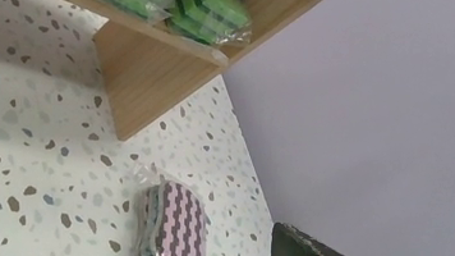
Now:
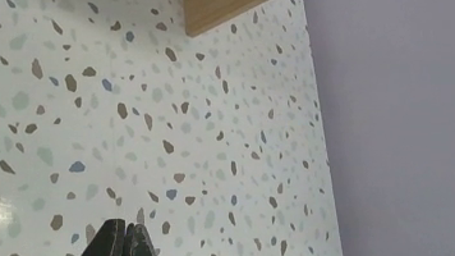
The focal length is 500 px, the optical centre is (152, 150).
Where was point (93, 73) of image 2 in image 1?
[34, 191]
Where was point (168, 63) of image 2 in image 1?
[104, 168]
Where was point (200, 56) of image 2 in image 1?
[134, 157]
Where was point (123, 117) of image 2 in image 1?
[67, 226]
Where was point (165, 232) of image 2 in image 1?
out of view
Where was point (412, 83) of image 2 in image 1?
[333, 146]
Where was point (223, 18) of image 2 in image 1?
[148, 120]
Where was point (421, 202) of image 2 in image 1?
[364, 254]
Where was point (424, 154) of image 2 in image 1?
[358, 208]
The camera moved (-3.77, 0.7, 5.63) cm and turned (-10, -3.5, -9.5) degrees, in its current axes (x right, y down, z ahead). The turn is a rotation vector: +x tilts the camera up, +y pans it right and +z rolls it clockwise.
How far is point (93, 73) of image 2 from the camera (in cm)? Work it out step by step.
In image 1: (34, 191)
Lens distortion: small
With the camera's turn undone = (34, 191) rotated by (10, 3.5, 9.5) degrees = (67, 87)
Parallax in x = 67 - 93 = -26 px
Pixels from centre = 67 - 152 = -85 px
Depth = (focal length · move right - pixels from centre · move ahead) / parallax = (500 · (-3.77) - (-85) · 5.63) / (-26) = (-1885 - (-478.55)) / (-26) = -1406.45 / (-26) = 54.1 cm
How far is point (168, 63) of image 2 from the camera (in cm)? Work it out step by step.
In image 1: (104, 168)
Lens distortion: small
With the camera's turn undone = (104, 168) rotated by (10, 3.5, 9.5) degrees = (139, 75)
Parallax in x = 139 - 168 = -29 px
Pixels from centre = 139 - 152 = -13 px
Depth = (focal length · move right - pixels from centre · move ahead) / parallax = (500 · (-3.77) - (-13) · 5.63) / (-29) = (-1885 - (-73.19)) / (-29) = -1811.81 / (-29) = 62.5 cm
